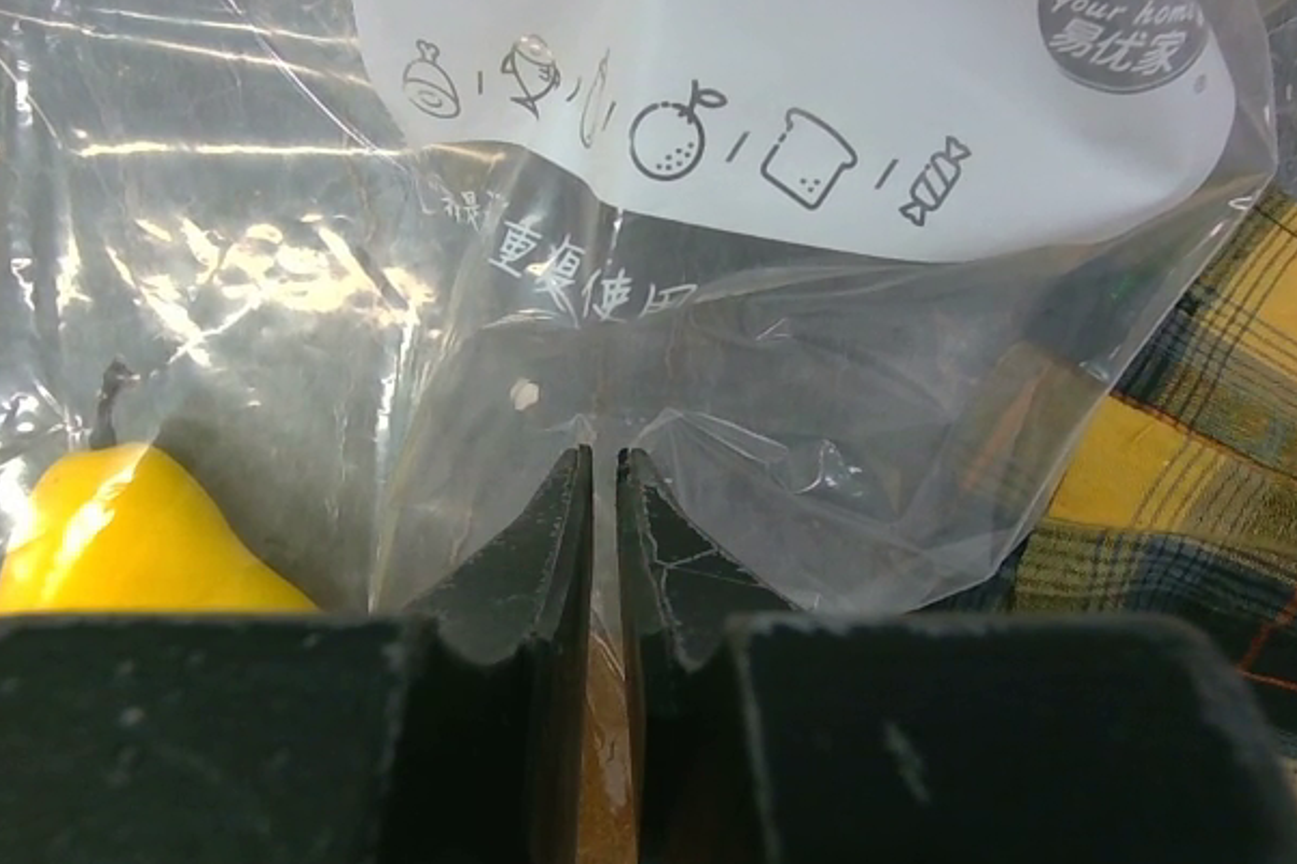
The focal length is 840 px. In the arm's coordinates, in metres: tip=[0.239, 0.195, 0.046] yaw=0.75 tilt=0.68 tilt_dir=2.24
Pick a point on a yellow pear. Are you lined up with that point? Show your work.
Yellow pear: pixel (123, 533)
Where the gripper would land if lowered vertically: (593, 405)
Error right in the image ≈ -0.089 m
Error up in the image ≈ -0.017 m
Image right, in the arm's axes = (cos(yaw), sin(yaw)) = (cos(0.75), sin(0.75)) = (0.732, 0.682)
Image up, in the arm's axes = (-sin(yaw), cos(yaw)) = (-0.682, 0.732)
Move = error right × image right + error up × image up = -0.089 × (0.732, 0.682) + (-0.017) × (-0.682, 0.732) = (-0.054, -0.073) m
Goal = tip + move = (0.239, 0.195) + (-0.054, -0.073) = (0.185, 0.122) m
Length of the move = √((-0.054)² + (-0.073)²) = 0.091 m
Lined up (within 0.02 m)? 0.091 ≥ 0.02, so no
